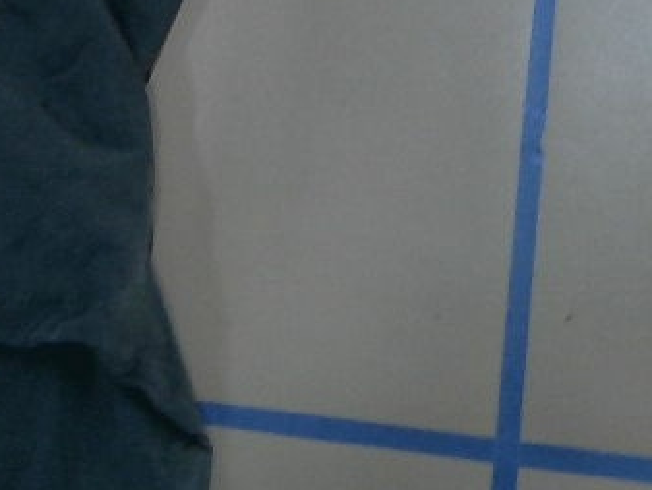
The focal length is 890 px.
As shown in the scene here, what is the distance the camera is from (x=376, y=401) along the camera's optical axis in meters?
0.38

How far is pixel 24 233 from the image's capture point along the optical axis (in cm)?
41.0

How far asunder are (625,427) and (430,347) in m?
0.08

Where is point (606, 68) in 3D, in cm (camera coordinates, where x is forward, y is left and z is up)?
(38.9, -12.5, 7.8)

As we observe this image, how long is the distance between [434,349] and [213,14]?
195mm

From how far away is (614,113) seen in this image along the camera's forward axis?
0.38 meters

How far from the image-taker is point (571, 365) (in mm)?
367

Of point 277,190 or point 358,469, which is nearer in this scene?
point 358,469

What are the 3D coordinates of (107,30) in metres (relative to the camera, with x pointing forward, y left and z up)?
(0.421, 0.103, 0.101)

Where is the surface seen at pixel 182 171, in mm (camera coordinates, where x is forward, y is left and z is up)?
(424, 67, 35)

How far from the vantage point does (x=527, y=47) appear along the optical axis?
0.40 metres

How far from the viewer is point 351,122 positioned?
40.9 cm

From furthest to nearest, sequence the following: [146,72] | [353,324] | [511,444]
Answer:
[146,72], [353,324], [511,444]

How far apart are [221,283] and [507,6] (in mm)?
183

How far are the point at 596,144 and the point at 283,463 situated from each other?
0.19 metres

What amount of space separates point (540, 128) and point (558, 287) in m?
0.07

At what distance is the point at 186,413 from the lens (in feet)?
1.27

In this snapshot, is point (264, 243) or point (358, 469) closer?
point (358, 469)

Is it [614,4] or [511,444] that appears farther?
[614,4]

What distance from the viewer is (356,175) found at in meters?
0.40

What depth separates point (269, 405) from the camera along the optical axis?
39.1 cm

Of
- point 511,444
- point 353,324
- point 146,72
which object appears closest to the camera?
point 511,444

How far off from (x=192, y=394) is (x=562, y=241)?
0.17 metres
